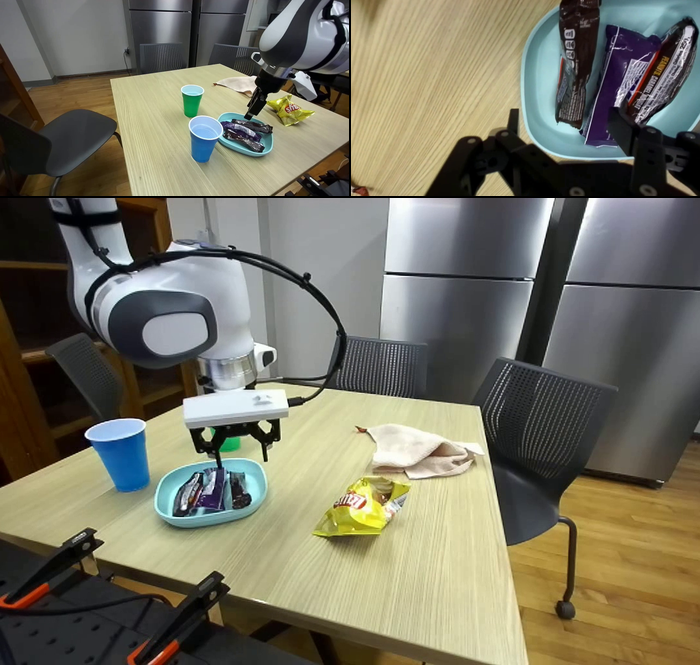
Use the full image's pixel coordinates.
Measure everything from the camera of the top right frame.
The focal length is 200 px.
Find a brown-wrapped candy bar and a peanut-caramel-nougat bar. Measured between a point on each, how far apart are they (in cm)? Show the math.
Brown-wrapped candy bar: at (579, 62), depth ≈ 17.5 cm
Peanut-caramel-nougat bar: at (662, 73), depth ≈ 18.6 cm
Offset in the image plane ≈ 8.1 cm
Depth offset = 18.6 - 17.5 = 1.1 cm
Distance = sqrt(offset in the image plane^2 + depth offset^2) = sqrt(8.1^2 + 1.1^2) = 8.2 cm
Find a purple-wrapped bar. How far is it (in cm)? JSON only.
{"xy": [608, 90], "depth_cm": 20.0}
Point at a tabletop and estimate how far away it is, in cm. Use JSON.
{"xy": [440, 68], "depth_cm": 22.9}
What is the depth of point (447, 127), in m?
0.276
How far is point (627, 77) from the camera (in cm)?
19.0
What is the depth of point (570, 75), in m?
0.191
